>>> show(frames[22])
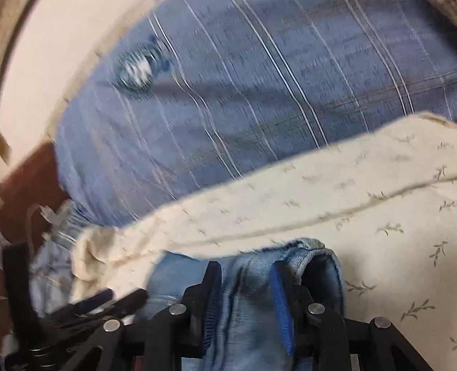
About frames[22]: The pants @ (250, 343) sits 4.5 inches from the camera.
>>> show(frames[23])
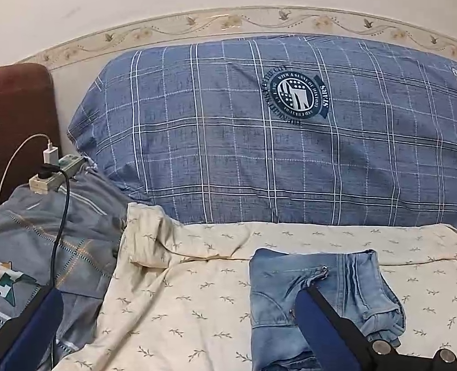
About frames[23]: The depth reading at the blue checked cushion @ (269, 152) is 23.7 inches.
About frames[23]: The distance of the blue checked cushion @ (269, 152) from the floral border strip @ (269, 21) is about 19.1 inches.
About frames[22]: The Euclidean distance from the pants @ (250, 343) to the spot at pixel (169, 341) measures 3.1 inches.
